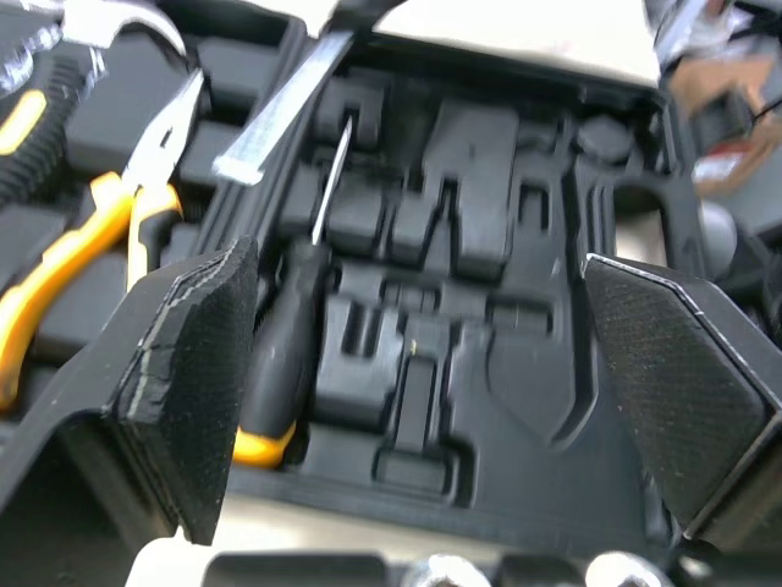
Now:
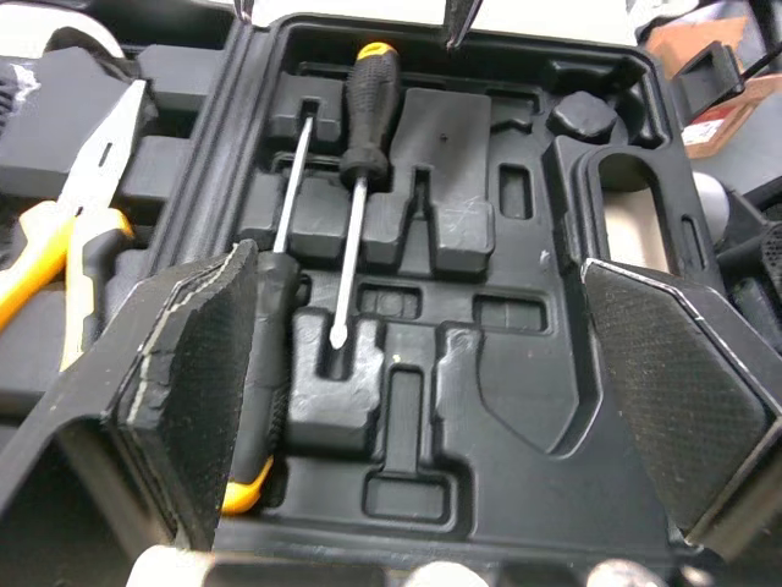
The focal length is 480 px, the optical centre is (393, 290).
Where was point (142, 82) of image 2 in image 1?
[201, 77]
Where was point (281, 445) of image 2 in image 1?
[306, 412]
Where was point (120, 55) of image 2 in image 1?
[182, 49]
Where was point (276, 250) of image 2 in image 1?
[314, 239]
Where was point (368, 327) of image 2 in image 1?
[390, 316]
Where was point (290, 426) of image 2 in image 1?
[315, 396]
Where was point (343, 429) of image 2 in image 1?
[362, 405]
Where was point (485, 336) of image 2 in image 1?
[496, 334]
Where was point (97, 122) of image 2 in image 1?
[157, 109]
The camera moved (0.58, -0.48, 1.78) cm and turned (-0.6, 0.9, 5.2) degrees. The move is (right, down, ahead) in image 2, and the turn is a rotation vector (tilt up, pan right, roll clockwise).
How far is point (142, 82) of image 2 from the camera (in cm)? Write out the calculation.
Match in image 1: (201, 77)
Lens distortion: small
Corrected for the turn = (201, 77) rotated by (0.6, -0.9, -5.2) degrees = (172, 88)
Disparity in x = 172 - 142 = 30 px
Pixels from centre = 172 - 393 = -221 px
Depth = (focal length * move right - pixels from centre * move ahead) / disparity = (480 * 0.58 - (-221) * 1.78) / 30 = (278.4 - (-393.38)) / 30 = 671.78 / 30 = 22.4 cm
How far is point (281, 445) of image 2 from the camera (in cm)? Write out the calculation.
Match in image 1: (306, 412)
Lens distortion: small
Corrected for the turn = (306, 412) rotated by (0.6, -0.9, -5.2) degrees = (310, 415)
Disparity in y = 415 - 445 = -30 px
Pixels from centre = 415 - 290 = 125 px
Depth = (focal length * move down - pixels from centre * move ahead) / disparity = (480 * (-0.48) - 125 * 1.78) / (-30) = (-230.4 - 222.5) / (-30) = -452.9 / (-30) = 15.1 cm
